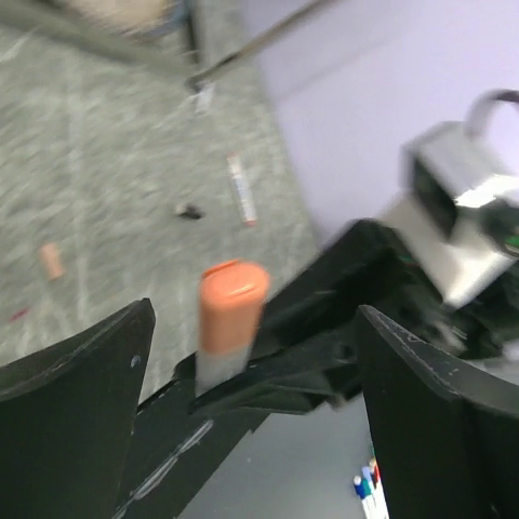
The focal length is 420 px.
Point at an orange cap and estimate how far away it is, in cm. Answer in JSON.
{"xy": [235, 287], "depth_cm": 14.2}
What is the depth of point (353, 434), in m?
0.777
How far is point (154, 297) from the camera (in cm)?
46.7
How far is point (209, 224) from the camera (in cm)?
56.8
